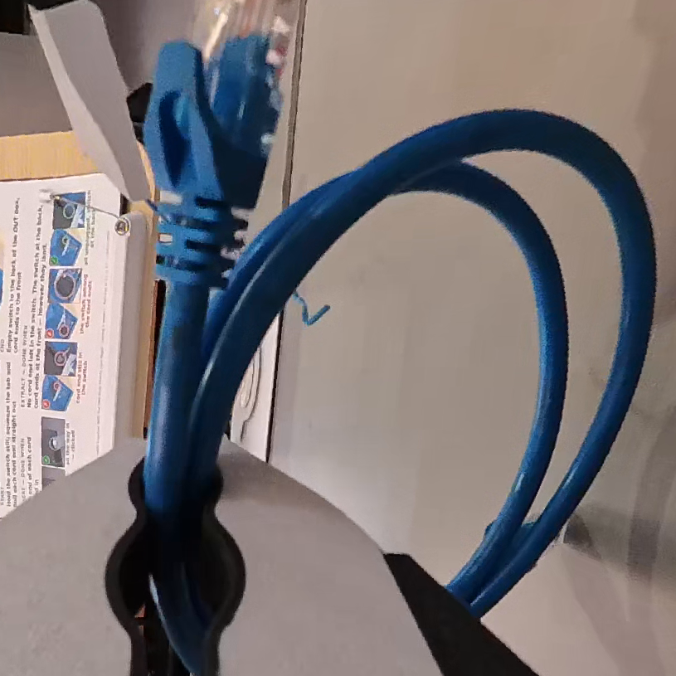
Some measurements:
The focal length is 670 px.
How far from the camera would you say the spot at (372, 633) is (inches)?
3.1
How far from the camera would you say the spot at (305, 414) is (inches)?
18.2
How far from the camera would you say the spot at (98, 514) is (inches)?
3.7
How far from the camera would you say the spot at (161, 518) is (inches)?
3.9
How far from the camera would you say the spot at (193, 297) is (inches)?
3.8
